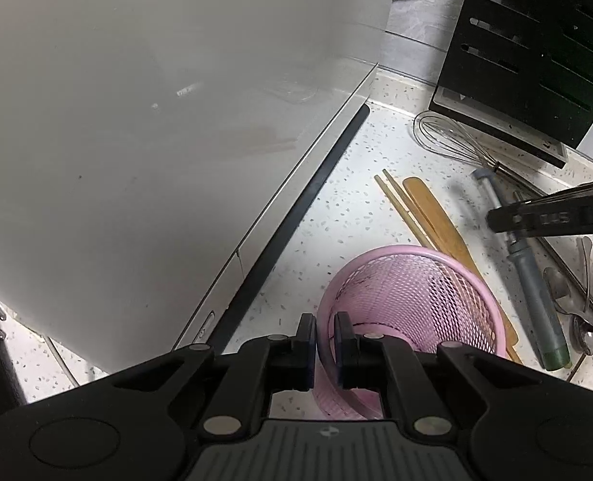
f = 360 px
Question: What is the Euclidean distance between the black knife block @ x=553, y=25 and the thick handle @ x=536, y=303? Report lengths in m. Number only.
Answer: 0.238

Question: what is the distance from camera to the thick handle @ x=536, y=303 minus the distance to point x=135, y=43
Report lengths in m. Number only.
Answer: 0.160

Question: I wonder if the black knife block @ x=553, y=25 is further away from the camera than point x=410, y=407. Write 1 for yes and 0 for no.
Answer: 1

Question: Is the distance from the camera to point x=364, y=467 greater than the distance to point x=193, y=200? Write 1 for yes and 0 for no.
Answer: 0

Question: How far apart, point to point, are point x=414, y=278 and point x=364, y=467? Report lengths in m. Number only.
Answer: 0.146

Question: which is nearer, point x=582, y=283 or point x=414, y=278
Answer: point x=414, y=278

